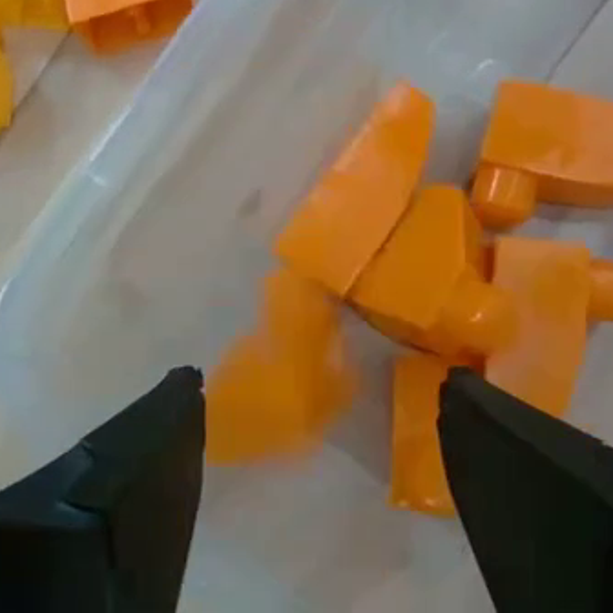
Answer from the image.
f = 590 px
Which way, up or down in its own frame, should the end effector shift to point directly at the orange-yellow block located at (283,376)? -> To aim directly at the orange-yellow block located at (283,376), the end effector must shift, in its own frame, down.
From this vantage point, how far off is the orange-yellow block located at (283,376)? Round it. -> It's roughly 24 centimeters from the lens.
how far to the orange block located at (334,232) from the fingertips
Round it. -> The fingertips are 15 centimeters from the orange block located at (334,232).
